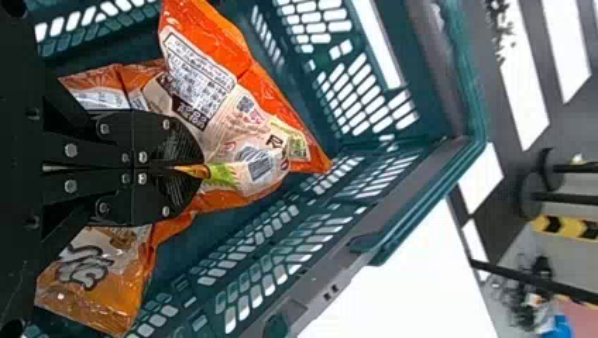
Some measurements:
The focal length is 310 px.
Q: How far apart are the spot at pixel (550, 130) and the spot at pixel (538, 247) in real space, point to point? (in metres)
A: 0.9m
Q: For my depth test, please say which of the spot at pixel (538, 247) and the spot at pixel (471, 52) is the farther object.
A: the spot at pixel (538, 247)
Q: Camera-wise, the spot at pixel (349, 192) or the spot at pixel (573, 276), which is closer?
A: the spot at pixel (349, 192)
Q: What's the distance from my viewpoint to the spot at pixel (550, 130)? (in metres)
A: 2.3m
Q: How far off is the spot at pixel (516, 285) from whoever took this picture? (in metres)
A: 2.0m
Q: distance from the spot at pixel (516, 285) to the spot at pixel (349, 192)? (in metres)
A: 2.4m
